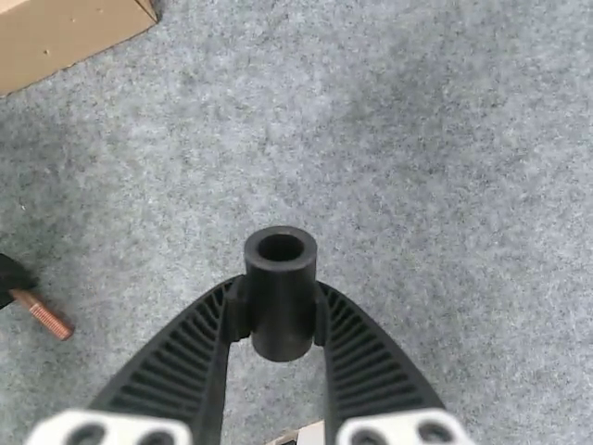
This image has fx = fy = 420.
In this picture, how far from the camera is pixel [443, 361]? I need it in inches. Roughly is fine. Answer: Roughly 10 in from the viewpoint.
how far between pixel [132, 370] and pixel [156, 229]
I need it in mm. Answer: 201 mm or so.
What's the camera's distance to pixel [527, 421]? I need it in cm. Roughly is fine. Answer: Roughly 26 cm from the viewpoint.
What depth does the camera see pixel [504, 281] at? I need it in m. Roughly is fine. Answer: 0.26 m, roughly.
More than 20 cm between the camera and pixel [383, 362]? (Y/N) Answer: N.
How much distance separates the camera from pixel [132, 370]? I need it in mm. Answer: About 88 mm.
